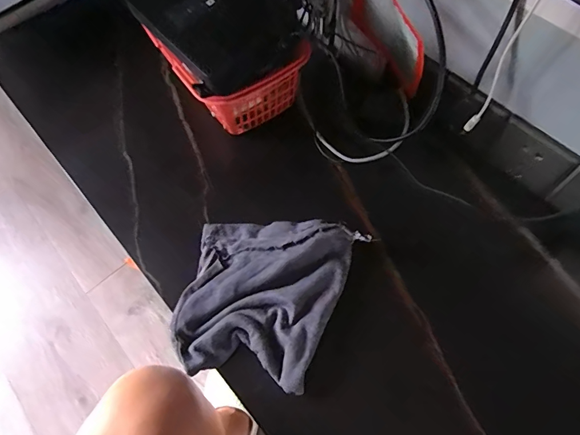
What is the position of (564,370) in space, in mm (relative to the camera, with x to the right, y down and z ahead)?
(300, 167, 441)

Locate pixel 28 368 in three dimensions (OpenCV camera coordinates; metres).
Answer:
(-0.532, 0.306, 0.822)

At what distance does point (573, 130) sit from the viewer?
1.348 feet

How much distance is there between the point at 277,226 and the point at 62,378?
2.129ft

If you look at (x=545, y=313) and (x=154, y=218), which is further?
(x=154, y=218)

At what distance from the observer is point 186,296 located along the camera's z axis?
0.426 m

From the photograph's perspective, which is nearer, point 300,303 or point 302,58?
point 300,303

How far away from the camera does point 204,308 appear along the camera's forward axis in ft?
1.371

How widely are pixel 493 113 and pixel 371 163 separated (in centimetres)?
14.6

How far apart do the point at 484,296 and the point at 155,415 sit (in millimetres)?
395

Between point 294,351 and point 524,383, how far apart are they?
27.8cm

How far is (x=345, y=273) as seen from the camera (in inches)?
16.85

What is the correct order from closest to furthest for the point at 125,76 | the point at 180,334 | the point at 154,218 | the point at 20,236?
the point at 180,334, the point at 125,76, the point at 154,218, the point at 20,236

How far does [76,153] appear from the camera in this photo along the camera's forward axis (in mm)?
569

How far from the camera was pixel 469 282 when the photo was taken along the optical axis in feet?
1.662

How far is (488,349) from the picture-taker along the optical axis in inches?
19.29

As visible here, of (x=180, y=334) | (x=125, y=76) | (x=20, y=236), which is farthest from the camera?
(x=20, y=236)

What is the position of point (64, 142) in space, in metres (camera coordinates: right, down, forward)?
(-0.324, -0.108, 0.581)

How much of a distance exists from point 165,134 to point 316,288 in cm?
37.5

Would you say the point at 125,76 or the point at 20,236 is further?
the point at 20,236

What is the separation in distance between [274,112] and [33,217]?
749 millimetres

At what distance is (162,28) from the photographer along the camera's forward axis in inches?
18.63

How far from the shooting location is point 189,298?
16.67 inches
